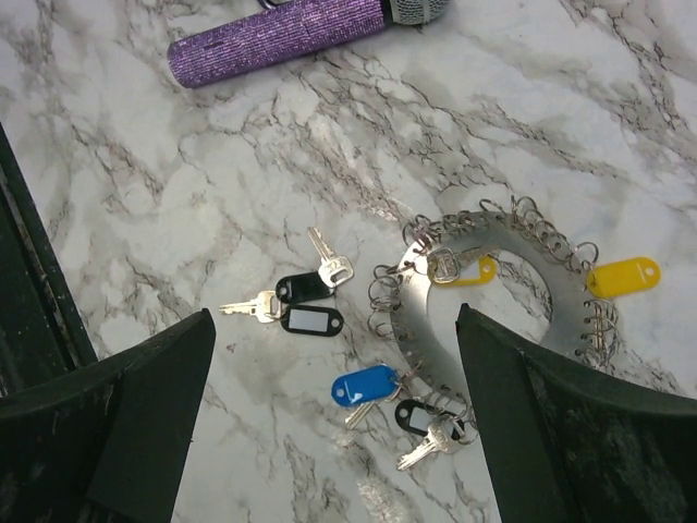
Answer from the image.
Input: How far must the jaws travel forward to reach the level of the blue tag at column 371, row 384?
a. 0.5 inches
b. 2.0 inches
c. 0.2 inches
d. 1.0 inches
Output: b. 2.0 inches
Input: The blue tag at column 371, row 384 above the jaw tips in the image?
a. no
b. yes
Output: a. no
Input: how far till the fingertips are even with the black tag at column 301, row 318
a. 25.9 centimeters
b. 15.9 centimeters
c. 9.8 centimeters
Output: c. 9.8 centimeters
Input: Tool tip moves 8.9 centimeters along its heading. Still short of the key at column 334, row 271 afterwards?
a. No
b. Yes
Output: b. Yes
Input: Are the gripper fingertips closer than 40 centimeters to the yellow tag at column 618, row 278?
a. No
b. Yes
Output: b. Yes
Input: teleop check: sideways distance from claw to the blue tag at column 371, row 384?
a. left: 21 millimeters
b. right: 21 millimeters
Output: b. right: 21 millimeters
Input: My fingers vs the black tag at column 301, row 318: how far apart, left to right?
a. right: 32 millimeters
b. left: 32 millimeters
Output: b. left: 32 millimeters
